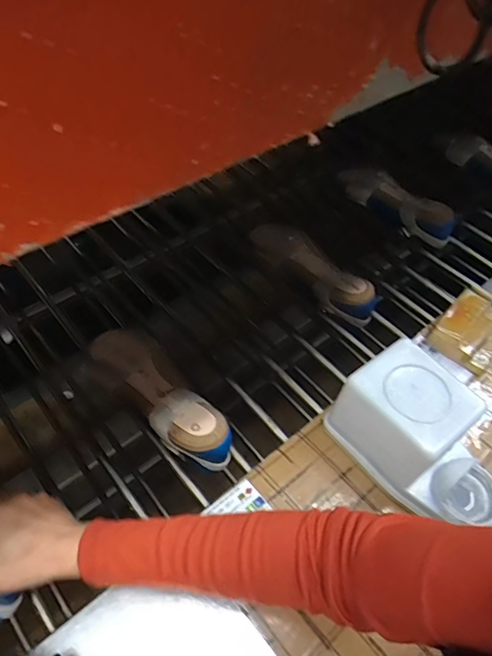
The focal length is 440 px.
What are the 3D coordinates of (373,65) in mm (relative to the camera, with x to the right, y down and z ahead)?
(58, -120, 214)

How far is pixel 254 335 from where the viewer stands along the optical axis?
1005 millimetres

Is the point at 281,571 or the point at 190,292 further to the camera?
the point at 190,292

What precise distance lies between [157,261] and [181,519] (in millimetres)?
732

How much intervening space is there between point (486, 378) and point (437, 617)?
1.305 feet

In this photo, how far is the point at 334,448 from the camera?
49.8 centimetres

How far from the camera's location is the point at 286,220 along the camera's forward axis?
87.5 centimetres

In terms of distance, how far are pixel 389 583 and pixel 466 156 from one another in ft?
3.01

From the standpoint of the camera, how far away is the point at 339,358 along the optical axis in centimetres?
92.8

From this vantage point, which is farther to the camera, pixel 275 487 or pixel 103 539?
pixel 275 487

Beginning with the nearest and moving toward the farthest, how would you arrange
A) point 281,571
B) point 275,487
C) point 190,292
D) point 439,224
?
point 281,571 < point 275,487 < point 439,224 < point 190,292

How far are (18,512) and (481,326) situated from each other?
589mm

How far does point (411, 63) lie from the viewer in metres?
0.21

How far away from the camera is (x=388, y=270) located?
0.82 meters

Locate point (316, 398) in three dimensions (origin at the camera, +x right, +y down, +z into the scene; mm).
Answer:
(147, 148, 920)

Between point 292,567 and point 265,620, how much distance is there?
0.10 m

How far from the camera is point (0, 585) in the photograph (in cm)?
34.9

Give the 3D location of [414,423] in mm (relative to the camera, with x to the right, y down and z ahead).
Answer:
(157, 90, 414)

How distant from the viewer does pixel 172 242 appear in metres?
0.99

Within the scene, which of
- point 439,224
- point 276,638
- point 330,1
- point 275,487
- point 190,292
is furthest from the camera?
point 190,292

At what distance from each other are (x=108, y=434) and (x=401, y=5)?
76.3cm

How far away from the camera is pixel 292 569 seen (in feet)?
1.08

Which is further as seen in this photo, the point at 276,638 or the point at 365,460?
the point at 365,460
